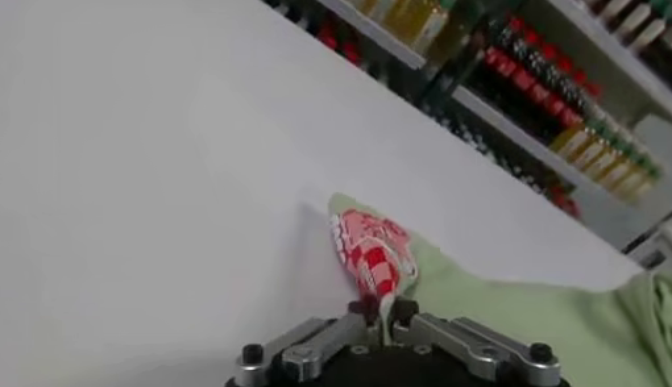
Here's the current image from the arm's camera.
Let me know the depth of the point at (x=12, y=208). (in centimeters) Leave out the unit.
17.5
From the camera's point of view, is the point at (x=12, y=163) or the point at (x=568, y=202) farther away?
point at (x=568, y=202)
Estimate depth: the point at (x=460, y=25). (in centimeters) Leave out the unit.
115.2
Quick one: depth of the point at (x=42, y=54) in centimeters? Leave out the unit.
24.2
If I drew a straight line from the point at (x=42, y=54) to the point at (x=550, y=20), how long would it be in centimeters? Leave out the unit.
157.9
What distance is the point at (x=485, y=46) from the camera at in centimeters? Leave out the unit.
112.5
